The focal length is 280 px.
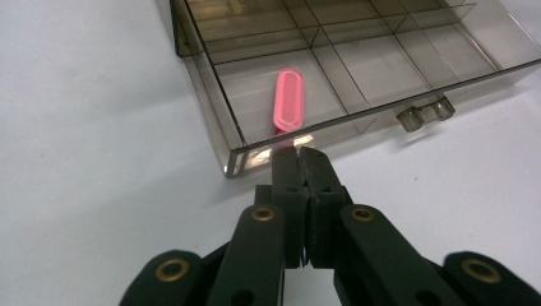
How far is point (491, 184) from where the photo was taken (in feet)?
0.532

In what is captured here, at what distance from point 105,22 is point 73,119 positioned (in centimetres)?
6.6

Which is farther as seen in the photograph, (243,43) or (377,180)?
(243,43)

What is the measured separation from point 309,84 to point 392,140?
0.059m

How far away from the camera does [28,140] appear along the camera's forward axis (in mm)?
120

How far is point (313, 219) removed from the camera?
7.2cm

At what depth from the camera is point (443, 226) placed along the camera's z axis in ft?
0.471

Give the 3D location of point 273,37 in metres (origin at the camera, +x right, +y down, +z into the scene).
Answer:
(0.002, -0.074, 0.176)

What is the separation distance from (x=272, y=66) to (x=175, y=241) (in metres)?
0.111

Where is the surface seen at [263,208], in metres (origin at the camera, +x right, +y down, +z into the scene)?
(-0.002, 0.013, 0.067)

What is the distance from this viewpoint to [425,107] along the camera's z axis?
0.498 feet

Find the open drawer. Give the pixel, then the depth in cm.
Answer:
(356, 125), 13.8 cm

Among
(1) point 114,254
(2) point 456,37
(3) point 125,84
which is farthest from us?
(2) point 456,37

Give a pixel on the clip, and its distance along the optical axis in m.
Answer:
(287,100), 0.145 m

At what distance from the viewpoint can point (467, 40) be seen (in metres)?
0.224

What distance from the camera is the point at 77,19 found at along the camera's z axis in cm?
15.4

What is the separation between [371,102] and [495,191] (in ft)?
0.289

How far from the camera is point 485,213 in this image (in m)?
0.152

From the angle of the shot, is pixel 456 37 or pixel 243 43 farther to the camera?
pixel 456 37
